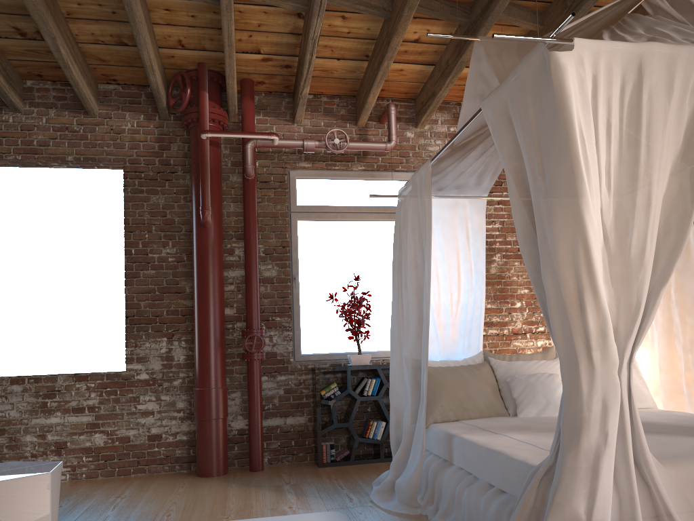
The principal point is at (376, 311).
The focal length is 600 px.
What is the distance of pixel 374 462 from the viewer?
5.17 meters

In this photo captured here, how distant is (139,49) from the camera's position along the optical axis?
4.20m

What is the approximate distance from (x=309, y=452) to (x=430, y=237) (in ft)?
8.64

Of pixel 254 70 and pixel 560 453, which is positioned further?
pixel 254 70

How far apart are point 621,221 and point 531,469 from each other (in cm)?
106

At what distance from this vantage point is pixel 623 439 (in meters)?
2.12

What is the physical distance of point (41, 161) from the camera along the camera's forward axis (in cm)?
509

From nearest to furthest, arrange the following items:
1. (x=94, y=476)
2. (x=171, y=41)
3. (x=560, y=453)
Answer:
(x=560, y=453) < (x=171, y=41) < (x=94, y=476)

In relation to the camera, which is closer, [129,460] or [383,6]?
[383,6]

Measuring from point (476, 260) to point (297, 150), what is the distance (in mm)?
2133

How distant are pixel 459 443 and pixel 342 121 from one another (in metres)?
3.51

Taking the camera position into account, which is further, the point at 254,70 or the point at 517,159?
the point at 254,70

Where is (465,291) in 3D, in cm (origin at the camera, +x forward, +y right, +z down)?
(438, 65, -15)

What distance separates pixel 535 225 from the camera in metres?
2.49

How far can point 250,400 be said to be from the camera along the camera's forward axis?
5047 millimetres

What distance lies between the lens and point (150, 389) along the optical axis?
16.8ft

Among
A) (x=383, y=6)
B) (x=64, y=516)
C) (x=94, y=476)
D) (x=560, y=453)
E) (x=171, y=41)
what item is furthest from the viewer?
(x=94, y=476)

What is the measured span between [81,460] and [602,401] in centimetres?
441

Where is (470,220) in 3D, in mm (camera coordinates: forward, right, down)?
(4445, 695, -684)

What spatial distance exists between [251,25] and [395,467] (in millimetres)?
3369

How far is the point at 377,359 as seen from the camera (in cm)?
564

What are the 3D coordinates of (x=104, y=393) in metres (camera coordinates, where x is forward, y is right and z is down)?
(5.03, -2.29, 0.69)

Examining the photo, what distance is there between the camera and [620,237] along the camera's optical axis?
7.34 ft
